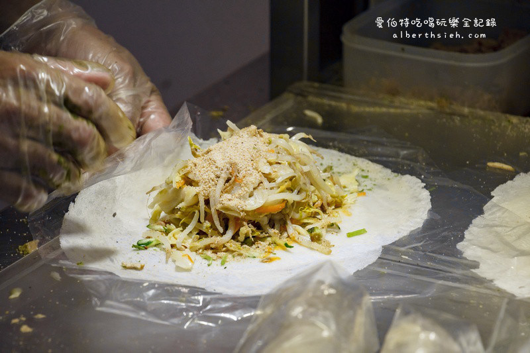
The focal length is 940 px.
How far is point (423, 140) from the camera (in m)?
0.83
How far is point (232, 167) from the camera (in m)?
0.69
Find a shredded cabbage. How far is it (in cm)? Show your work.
Position in the image: (257, 199)
Edges: (150, 223), (356, 183)
Span in pixels = sqrt((356 - 150)**2 + (223 - 183)**2) = 210 px
True span ~ 15.5 cm
Depth = focal length * true span / span in pixels = 940 * 15.5 / 210 = 69.4 cm
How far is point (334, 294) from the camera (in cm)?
56.0
